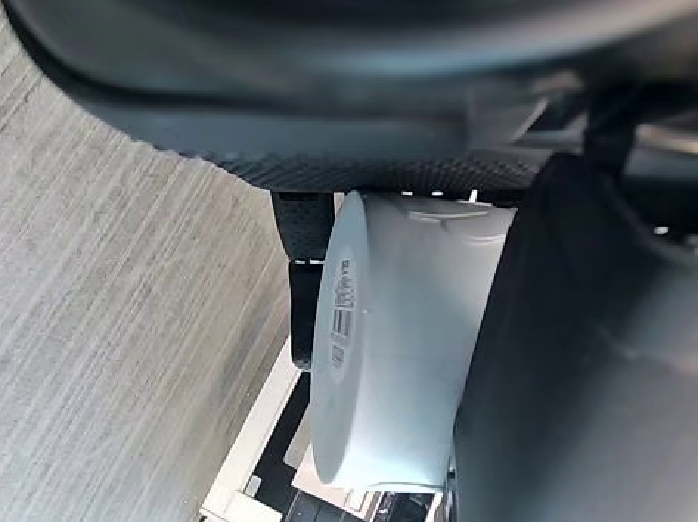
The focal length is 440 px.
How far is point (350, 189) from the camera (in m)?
0.102
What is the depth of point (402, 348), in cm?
8.0
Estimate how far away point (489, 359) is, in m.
0.065
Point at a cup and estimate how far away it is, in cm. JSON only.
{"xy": [391, 359], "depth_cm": 8.0}
